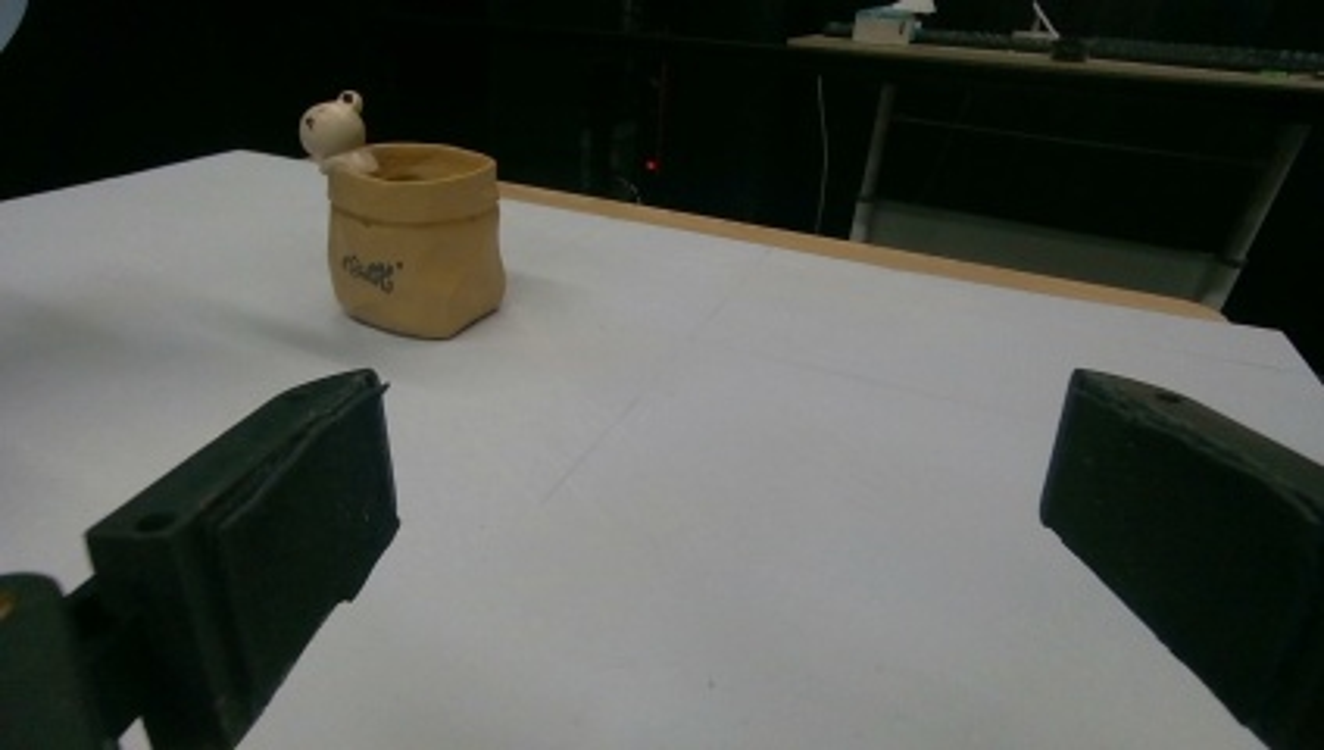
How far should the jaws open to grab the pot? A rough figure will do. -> roughly 8 centimeters
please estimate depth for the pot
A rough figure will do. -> roughly 30 centimeters
